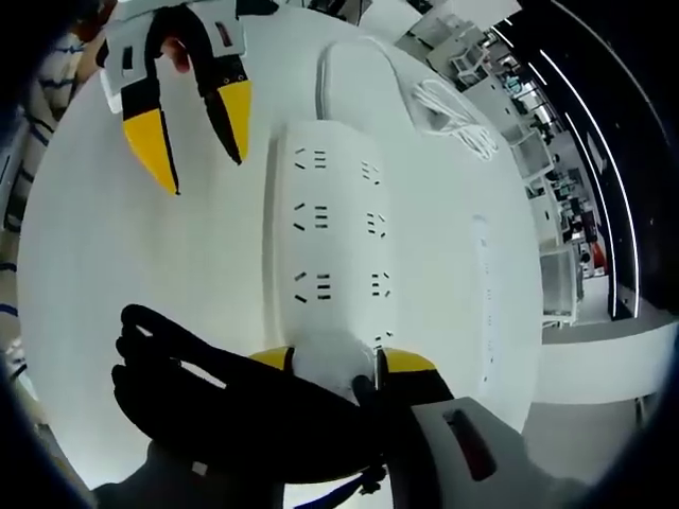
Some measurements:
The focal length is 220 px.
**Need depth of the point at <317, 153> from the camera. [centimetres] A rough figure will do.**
Looking through the camera, the point at <317, 153> is about 15 cm away.

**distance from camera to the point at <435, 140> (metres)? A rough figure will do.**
Measured from the camera, the point at <435, 140> is 0.29 m away.

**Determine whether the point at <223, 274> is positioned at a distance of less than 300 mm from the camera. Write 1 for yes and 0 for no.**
1

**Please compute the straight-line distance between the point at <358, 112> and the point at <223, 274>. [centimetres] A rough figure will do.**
Measured in 3D, the distance from the point at <358, 112> to the point at <223, 274> is 22 cm.

